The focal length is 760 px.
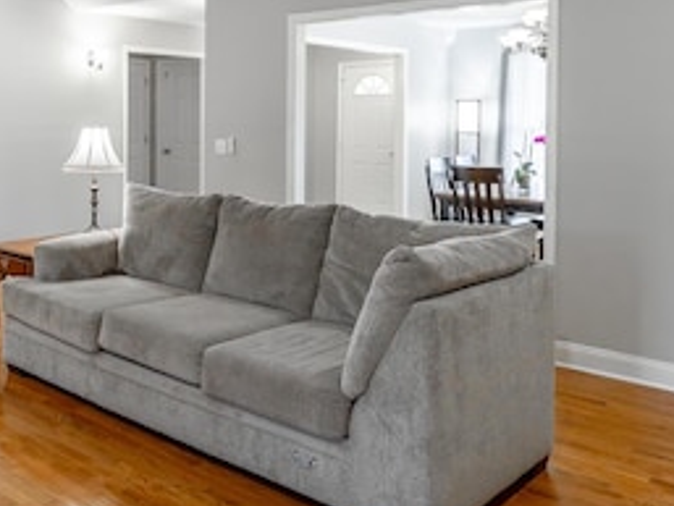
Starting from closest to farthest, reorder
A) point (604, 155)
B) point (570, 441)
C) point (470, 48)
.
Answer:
1. point (570, 441)
2. point (604, 155)
3. point (470, 48)

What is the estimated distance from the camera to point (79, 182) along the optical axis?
23.4ft

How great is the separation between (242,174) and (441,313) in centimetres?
376

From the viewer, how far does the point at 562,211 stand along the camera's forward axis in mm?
4486

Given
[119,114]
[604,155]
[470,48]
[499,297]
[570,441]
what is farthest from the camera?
[470,48]

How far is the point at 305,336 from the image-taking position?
3.19 m

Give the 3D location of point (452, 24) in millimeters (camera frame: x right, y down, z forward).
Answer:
(1303, -2636, 8670)

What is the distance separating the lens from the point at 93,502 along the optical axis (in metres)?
2.79

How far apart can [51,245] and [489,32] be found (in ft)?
20.7

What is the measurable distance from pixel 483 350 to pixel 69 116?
17.6 ft

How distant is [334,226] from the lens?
3.54 meters

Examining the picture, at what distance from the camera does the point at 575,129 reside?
4.40m

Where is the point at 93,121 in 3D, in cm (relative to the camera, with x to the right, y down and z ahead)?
(-241, -129, 712)

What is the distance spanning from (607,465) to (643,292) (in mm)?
1223

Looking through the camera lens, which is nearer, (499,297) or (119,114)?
(499,297)

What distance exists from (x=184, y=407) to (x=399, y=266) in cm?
119

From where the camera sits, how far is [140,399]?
10.9 feet

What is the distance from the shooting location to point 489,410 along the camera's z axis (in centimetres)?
281

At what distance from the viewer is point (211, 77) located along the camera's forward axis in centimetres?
604

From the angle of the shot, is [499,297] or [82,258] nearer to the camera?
[499,297]

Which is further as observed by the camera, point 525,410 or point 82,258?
point 82,258

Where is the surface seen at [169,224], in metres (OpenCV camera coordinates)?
(-0.91, -0.16, 4.03)

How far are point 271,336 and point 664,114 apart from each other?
7.94 feet
